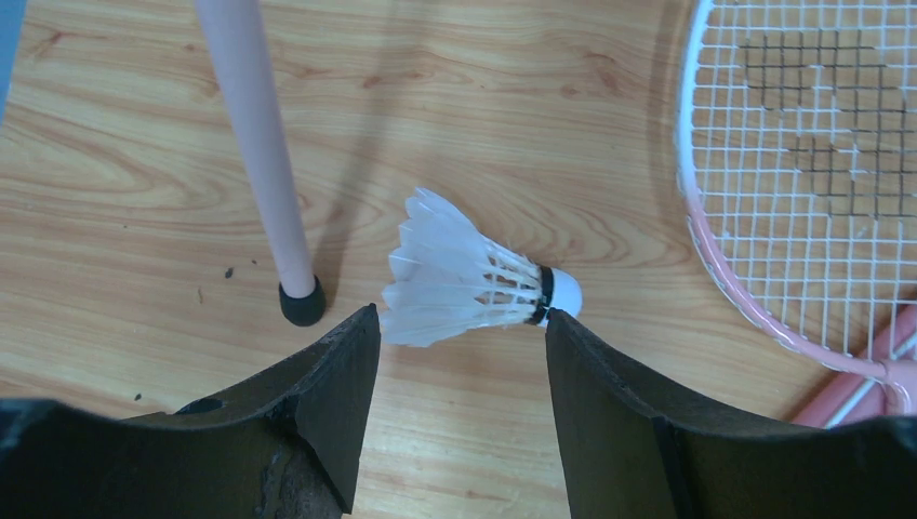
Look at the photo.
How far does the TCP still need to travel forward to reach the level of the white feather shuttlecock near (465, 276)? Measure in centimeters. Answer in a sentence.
To be level with the white feather shuttlecock near (465, 276), the gripper must still advance 4.1 cm.
